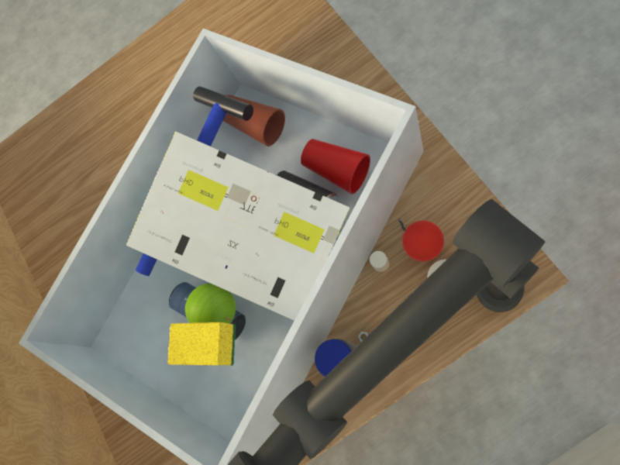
Q: How far off is the box seen at [237, 225] from whoever took this picture?
A: 88.5cm
Q: How far into the scene is the cylinder seen at [379, 261], counting from the camera?
A: 92.9cm
Q: Are the camera and the surface at [249, 394] separated by more than 50cm? Answer yes or no.
A: yes
